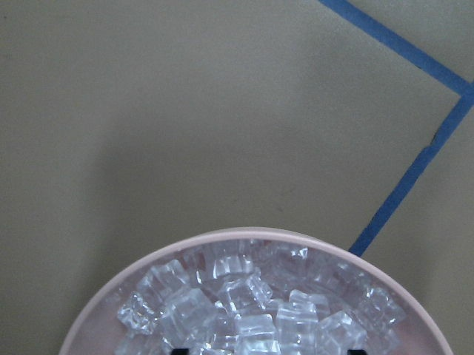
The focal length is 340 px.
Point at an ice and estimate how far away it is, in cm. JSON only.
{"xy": [135, 313], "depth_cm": 20.4}
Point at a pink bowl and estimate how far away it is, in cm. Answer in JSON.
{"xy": [96, 333], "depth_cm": 18.9}
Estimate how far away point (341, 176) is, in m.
0.24
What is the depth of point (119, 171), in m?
0.25
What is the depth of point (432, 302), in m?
0.25
